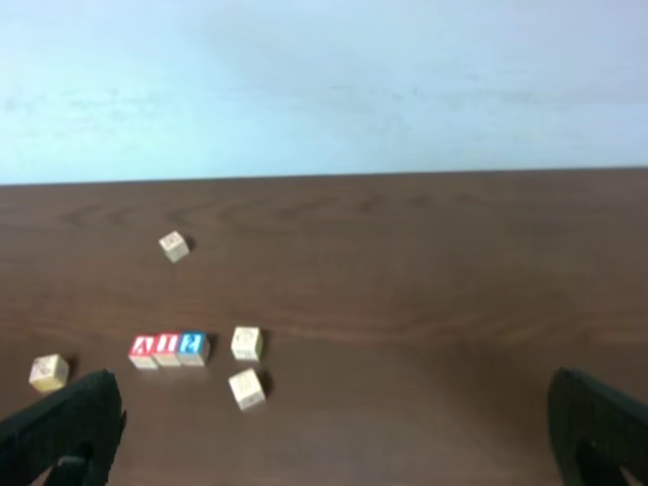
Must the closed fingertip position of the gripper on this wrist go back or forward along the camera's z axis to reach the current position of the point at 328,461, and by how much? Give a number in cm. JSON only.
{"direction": "forward", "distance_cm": 37.3}

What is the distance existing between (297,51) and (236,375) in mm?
492

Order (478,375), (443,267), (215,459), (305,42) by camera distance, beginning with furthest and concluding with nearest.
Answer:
1. (305,42)
2. (443,267)
3. (478,375)
4. (215,459)

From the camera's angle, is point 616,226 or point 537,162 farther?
point 537,162

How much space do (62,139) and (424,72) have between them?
0.679 meters

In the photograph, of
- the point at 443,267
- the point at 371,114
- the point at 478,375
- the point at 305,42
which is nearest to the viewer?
the point at 478,375

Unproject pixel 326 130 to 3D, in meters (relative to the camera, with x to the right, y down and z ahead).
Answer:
(0.004, -0.200, 0.776)

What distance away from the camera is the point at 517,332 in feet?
1.816

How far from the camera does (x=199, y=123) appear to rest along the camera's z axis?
787 millimetres

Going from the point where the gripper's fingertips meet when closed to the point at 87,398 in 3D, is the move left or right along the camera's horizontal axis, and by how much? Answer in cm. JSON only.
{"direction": "left", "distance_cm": 4.6}

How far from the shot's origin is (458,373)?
20.60 inches

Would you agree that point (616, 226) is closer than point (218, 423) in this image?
No

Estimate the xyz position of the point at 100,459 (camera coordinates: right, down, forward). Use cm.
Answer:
(-4.6, 4.4, 9.0)

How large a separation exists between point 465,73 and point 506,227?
251mm

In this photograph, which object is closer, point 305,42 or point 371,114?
point 305,42

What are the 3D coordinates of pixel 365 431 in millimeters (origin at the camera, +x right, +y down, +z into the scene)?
(46, 209, 486)

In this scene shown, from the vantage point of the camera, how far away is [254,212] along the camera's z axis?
75.6 centimetres

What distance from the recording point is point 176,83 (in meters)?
0.738

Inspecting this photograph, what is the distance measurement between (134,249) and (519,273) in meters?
0.596

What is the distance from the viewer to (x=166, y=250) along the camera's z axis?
0.673 m

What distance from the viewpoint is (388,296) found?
60.9cm

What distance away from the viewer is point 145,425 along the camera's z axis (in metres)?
0.512

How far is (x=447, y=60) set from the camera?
2.217 ft

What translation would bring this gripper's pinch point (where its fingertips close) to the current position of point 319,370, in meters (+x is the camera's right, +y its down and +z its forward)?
(-0.006, 0.123, 0.447)

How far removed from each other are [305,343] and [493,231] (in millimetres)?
341

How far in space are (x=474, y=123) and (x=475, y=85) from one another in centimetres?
6.7

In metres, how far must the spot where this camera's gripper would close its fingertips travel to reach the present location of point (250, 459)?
0.438
